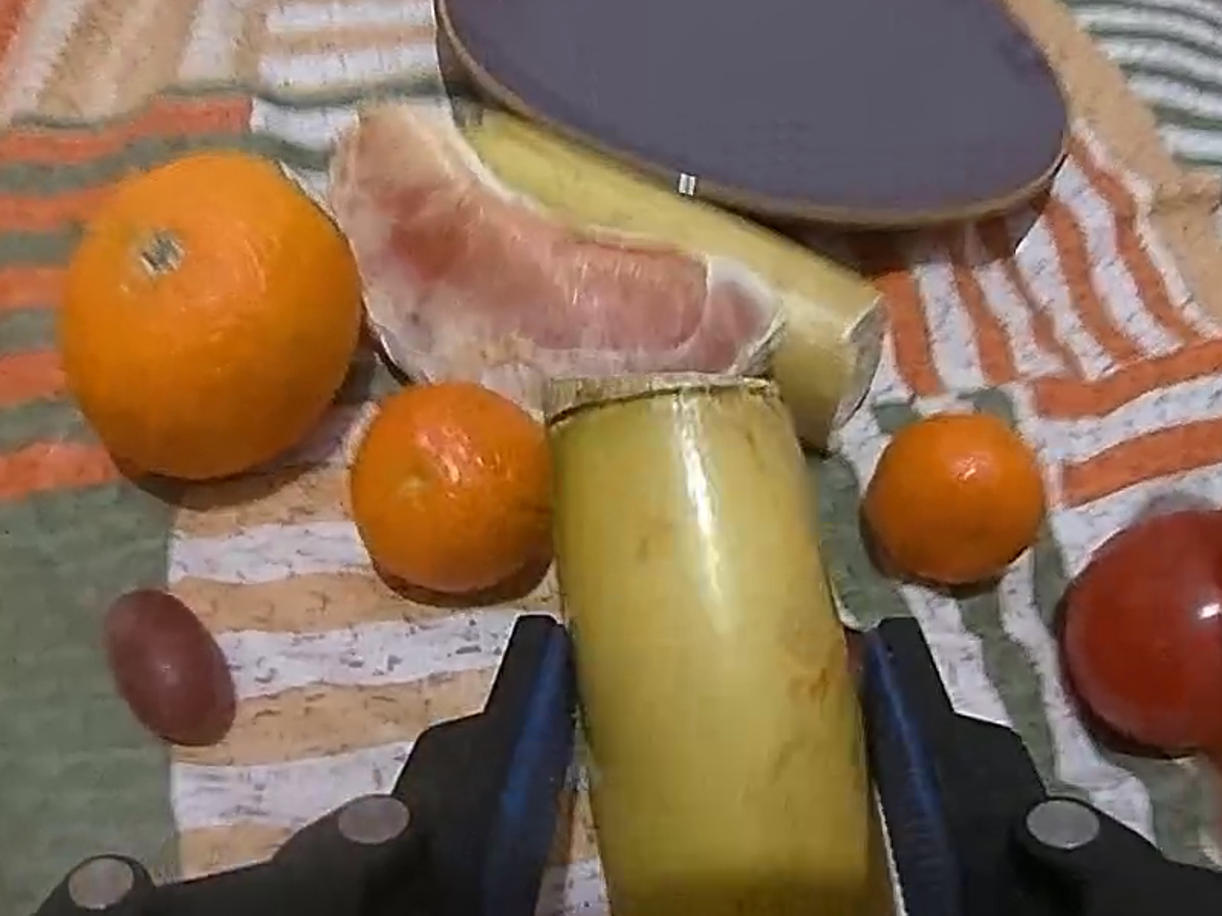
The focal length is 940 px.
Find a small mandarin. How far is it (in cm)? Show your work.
Position in the image: (450, 485)
Endpoints: (450, 381), (450, 604)
Apparent size = 604 - 381 = 223 px
Actual size ≈ 3.8 cm
Distance from the camera = focal length · actual size / apparent size = 940 · 3.8 / 223 = 16.0 cm
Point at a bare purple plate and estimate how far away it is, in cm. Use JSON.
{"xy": [754, 49], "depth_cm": 26.9}
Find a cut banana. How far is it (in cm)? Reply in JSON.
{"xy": [722, 766], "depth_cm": 10.1}
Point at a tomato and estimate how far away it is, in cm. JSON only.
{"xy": [1172, 629], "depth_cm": 15.6}
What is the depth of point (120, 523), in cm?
15.4
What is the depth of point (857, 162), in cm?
24.0
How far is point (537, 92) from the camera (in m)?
0.216
